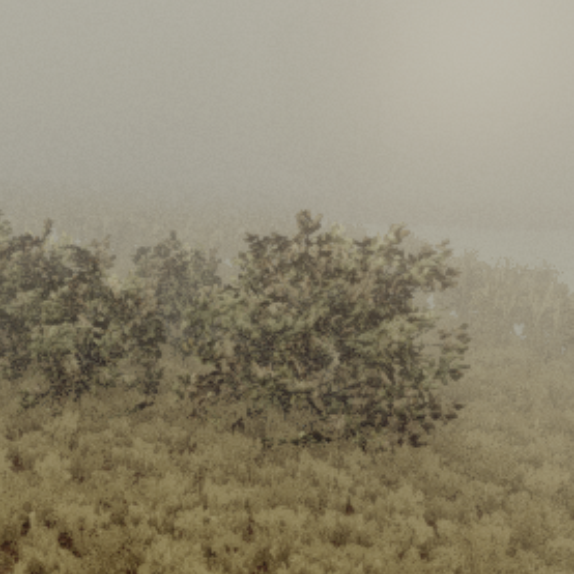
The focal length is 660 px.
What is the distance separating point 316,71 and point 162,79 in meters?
19.2

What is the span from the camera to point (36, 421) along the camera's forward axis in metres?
10.0

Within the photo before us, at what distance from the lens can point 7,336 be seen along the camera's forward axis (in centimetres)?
1157

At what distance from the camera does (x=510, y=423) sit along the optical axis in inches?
482

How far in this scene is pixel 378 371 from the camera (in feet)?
33.9

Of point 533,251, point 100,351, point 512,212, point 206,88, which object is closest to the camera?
point 100,351

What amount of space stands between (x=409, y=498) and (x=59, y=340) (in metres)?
5.51

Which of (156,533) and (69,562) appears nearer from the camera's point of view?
(69,562)

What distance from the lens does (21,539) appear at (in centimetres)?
694

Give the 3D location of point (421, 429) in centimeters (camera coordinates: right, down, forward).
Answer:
(198, 227, 1093)

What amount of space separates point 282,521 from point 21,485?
3.36 meters

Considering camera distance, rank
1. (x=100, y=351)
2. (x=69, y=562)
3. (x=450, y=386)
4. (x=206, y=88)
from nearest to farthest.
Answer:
1. (x=69, y=562)
2. (x=100, y=351)
3. (x=450, y=386)
4. (x=206, y=88)

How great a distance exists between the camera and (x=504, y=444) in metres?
11.0

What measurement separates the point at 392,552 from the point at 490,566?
1071mm

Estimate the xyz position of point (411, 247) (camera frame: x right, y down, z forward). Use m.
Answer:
(4.07, -1.30, 25.20)

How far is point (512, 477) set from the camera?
391 inches

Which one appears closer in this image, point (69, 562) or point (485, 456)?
point (69, 562)

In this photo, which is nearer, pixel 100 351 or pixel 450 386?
pixel 100 351

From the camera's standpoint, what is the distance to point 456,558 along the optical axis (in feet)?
25.7
